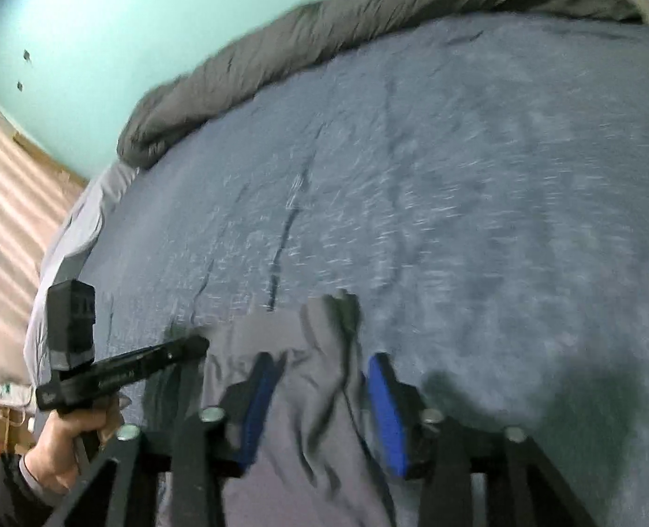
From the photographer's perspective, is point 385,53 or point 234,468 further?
point 385,53

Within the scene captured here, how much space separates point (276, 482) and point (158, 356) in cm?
14.1

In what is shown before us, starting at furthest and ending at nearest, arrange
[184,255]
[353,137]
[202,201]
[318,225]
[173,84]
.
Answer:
[173,84], [202,201], [184,255], [353,137], [318,225]

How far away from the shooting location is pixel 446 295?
0.569 feet

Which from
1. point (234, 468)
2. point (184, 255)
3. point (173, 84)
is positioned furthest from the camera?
point (173, 84)

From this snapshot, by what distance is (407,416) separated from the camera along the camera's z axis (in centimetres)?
7.6

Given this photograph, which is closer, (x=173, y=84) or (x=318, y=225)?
(x=318, y=225)

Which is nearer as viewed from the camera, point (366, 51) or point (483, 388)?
point (483, 388)

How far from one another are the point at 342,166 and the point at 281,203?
0.260 ft

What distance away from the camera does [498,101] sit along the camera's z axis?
0.792ft

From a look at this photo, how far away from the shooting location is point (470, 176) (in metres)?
0.211

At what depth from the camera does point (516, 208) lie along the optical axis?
175 mm

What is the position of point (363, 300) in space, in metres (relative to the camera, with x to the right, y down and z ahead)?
(0.027, 0.026, 0.201)

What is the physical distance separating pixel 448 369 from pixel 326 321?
0.087 metres

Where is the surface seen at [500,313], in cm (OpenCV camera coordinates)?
(10.6, 2.8, 14.8)

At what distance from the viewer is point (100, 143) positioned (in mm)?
1183

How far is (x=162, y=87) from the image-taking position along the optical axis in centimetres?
85.5

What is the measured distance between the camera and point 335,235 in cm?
25.1

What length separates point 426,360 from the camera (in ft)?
0.521

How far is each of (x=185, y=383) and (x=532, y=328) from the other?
290 mm

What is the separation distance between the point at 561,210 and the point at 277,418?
254mm

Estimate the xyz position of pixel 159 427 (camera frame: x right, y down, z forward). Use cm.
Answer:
(-17.3, 16.7, 22.9)

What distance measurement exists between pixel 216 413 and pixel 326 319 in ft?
0.415
